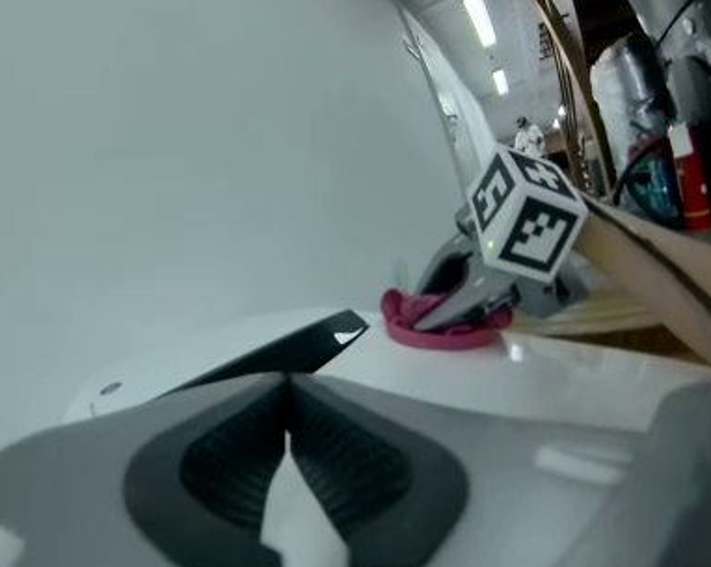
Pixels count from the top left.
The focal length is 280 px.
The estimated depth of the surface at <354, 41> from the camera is 0.967 metres.
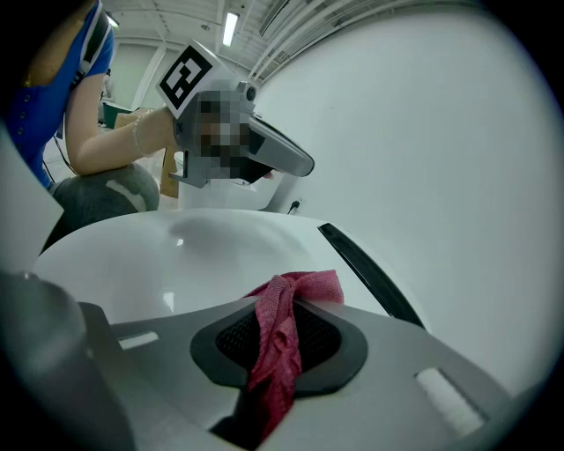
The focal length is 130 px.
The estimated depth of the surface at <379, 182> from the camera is 0.399 metres.
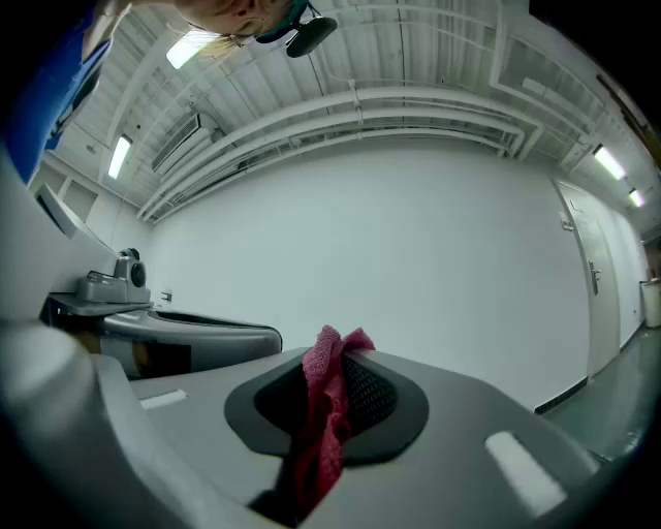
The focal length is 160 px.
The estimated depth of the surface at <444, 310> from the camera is 0.749 metres.
